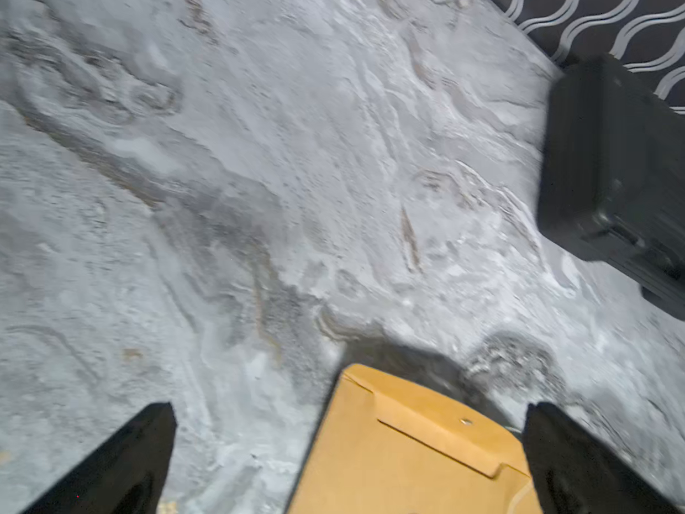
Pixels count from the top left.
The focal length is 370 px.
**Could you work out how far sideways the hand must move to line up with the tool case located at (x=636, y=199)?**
24.6 centimeters to the right

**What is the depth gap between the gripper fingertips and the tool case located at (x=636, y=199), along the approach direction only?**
23.2 centimeters

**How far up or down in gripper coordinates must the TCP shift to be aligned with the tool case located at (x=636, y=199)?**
4.4 centimeters down

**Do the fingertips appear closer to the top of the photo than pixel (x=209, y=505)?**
yes

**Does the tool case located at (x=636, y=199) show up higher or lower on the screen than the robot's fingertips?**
higher

